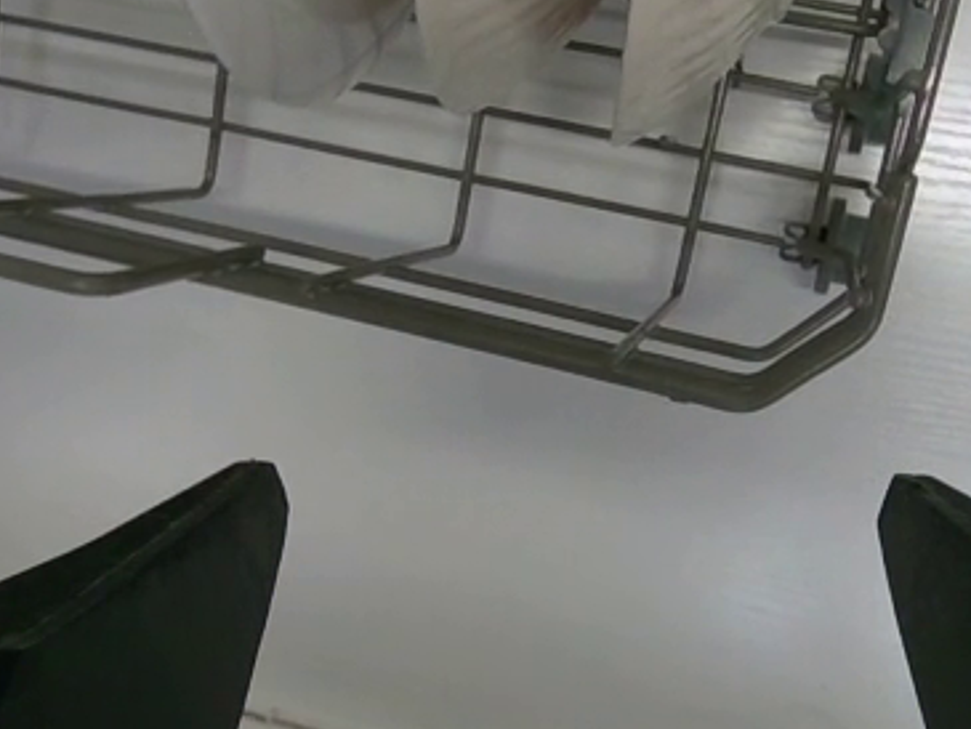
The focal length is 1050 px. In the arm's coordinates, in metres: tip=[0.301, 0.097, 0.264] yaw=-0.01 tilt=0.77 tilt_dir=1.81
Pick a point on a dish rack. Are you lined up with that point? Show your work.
Dish rack: pixel (831, 171)
Going straight down, the gripper lands at: (694, 367)
Gap right in the picture ≈ 0.033 m
Gap up in the picture ≈ 0.055 m
Picture right, in the arm's axes = (cos(yaw), sin(yaw)) = (cos(-0.01), sin(-0.01)) = (1.000, -0.010)
Picture up, in the arm's axes = (-sin(yaw), cos(yaw)) = (0.010, 1.000)
Move = gap right × picture right + gap up × picture up = 0.033 × (1.000, -0.010) + 0.055 × (0.010, 1.000) = (0.034, 0.055) m
Target = tip + move = (0.301, 0.097) + (0.034, 0.055) = (0.335, 0.152) m
Length of the move = √(0.034² + 0.055²) = 0.065 m
Lined up (within 0.02 m)? 0.065 ≥ 0.02, so no
